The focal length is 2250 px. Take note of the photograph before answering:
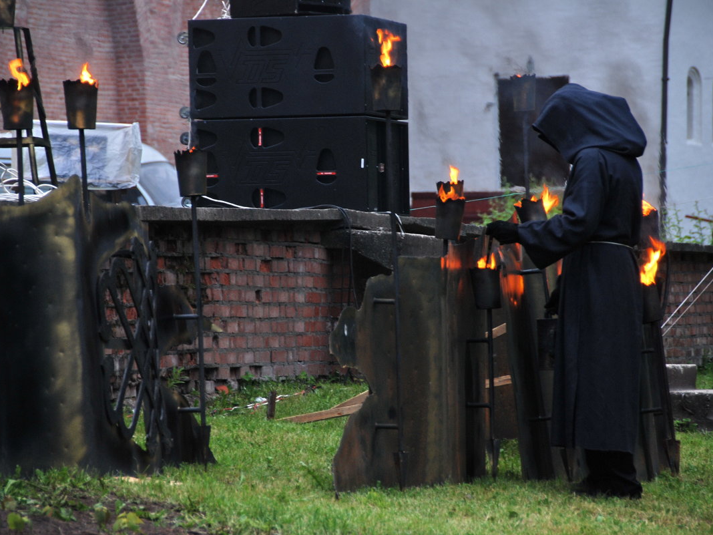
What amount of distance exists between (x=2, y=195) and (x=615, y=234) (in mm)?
7956

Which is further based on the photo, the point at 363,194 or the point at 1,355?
the point at 363,194

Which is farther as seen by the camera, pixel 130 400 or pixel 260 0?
pixel 260 0

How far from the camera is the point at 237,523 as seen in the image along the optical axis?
8.15 meters

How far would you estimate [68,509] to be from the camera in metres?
8.03

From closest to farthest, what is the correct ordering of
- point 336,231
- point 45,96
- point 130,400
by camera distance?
point 130,400
point 336,231
point 45,96

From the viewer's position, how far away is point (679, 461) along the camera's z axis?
40.3 ft

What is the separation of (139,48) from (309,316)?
23.7 m

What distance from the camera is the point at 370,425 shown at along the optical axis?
10078 mm

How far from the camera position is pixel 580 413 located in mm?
10286

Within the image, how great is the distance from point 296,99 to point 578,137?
8.43 metres

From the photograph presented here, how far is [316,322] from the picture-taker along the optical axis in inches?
716

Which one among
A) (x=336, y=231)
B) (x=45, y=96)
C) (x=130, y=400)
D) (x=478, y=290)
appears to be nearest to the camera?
(x=478, y=290)

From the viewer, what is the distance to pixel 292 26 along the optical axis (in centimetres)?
1894

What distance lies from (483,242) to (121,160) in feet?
51.6

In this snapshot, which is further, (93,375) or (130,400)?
(130,400)

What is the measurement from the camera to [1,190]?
932 inches

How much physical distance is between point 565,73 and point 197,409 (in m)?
31.0

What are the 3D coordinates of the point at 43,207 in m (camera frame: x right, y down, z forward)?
(-1.25, -0.24, 9.00)

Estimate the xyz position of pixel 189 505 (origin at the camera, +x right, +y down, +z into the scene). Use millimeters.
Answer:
(-633, 903, 8521)

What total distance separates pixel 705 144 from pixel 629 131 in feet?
117

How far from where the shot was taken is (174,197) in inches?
1096

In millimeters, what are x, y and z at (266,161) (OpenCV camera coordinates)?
(-764, -897, 19138)
